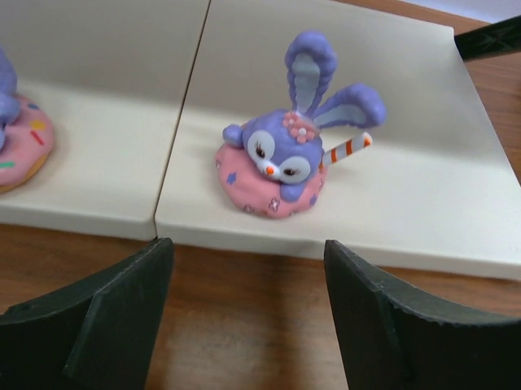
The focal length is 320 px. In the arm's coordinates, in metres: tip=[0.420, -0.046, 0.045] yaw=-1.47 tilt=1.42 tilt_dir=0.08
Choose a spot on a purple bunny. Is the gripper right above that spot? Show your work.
Purple bunny: at (281, 141)
Going straight down, the gripper lands at: (241, 273)
Offset right in the picture ≈ 0.007 m
Offset up in the picture ≈ 0.025 m
Picture right, in the arm's axes = (cos(yaw), sin(yaw)) = (cos(-1.47), sin(-1.47)) = (0.101, -0.995)
Picture up, in the arm's axes = (-sin(yaw), cos(yaw)) = (0.995, 0.101)
Move = offset right × picture right + offset up × picture up = 0.007 × (0.101, -0.995) + 0.025 × (0.995, 0.101) = (0.026, -0.004) m
Target = tip + move = (0.420, -0.046) + (0.026, -0.004) = (0.446, -0.050) m
Distance to move = √(0.026² + (-0.004)²) = 0.026 m
Lined up (within 0.02 m)? 0.026 ≥ 0.02, so no
